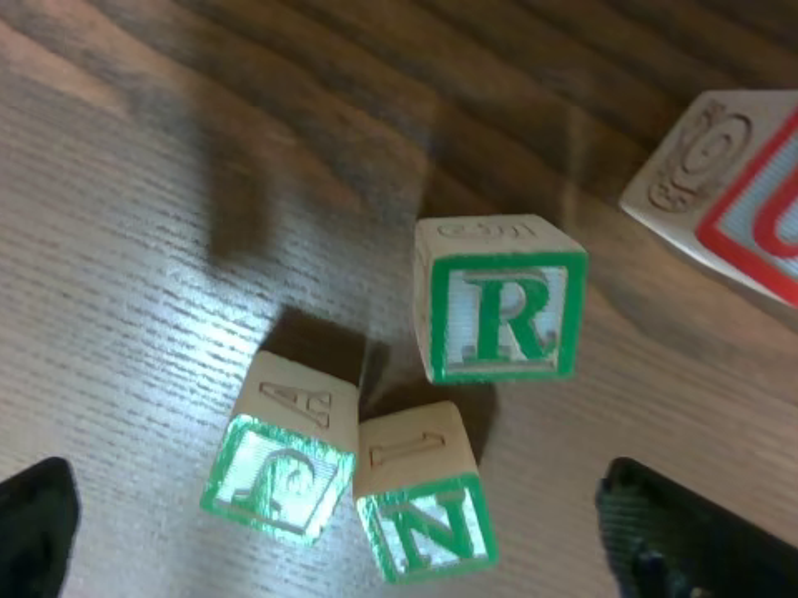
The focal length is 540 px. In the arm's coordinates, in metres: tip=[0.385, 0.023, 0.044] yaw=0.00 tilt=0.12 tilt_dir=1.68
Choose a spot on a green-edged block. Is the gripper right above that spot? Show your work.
Green-edged block: at (280, 480)
Going straight down, the gripper lands at: (332, 358)
Error right in the image ≈ -0.011 m
Error up in the image ≈ -0.017 m
Image right, in the arm's axes = (cos(yaw), sin(yaw)) = (cos(0.00), sin(0.00)) = (1.000, 0.000)
Image up, in the arm's axes = (-sin(yaw), cos(yaw)) = (0.000, 1.000)
Move = error right × image right + error up × image up = -0.011 × (1.000, 0.000) + (-0.017) × (0.000, 1.000) = (-0.011, -0.017) m
New position = tip + move = (0.385, 0.023) + (-0.011, -0.017) = (0.374, 0.006) m
Length of the move = √((-0.011)² + (-0.017)²) = 0.02025 m
Lined up (within 0.02 m)? 0.02025 ≥ 0.02, so no
